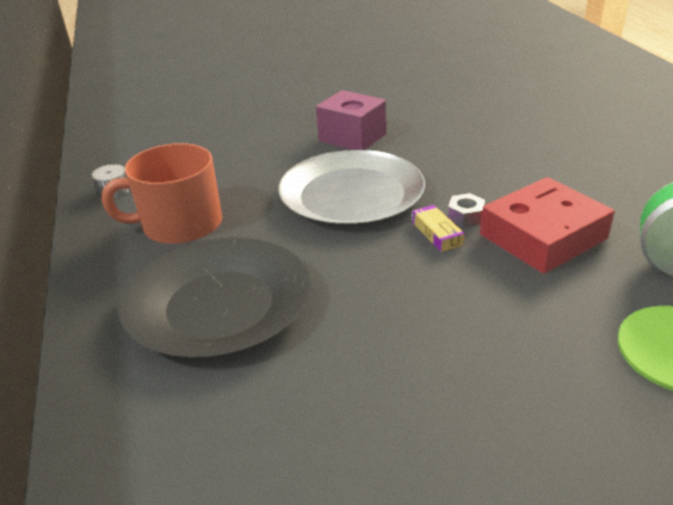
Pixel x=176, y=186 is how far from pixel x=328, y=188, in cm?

16.8

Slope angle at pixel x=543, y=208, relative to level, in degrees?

0

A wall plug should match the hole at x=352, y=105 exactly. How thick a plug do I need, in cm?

2.7

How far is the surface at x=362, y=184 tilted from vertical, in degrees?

90

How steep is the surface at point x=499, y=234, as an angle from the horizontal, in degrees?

90

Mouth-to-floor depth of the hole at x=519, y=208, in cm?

0.6

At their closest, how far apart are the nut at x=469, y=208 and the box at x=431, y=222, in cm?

0.9

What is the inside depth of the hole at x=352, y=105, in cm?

0.5

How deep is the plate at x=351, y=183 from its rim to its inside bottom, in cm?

1.1

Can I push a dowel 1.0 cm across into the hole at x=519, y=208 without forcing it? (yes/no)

yes

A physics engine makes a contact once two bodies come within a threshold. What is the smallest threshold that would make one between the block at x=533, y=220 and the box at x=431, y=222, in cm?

2.4

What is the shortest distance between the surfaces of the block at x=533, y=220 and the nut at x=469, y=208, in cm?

1.1

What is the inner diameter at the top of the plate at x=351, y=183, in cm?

14.9

